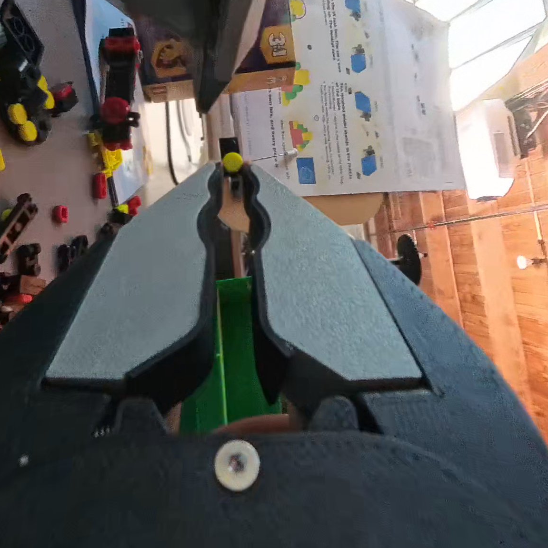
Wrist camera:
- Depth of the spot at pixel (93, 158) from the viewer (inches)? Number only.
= 8.3
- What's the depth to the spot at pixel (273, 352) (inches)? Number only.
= 3.0
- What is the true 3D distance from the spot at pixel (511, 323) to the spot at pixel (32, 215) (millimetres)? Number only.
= 5152
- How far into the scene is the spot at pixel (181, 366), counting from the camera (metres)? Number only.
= 0.072
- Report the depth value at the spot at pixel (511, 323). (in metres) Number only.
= 4.569
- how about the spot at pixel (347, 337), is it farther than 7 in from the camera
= No
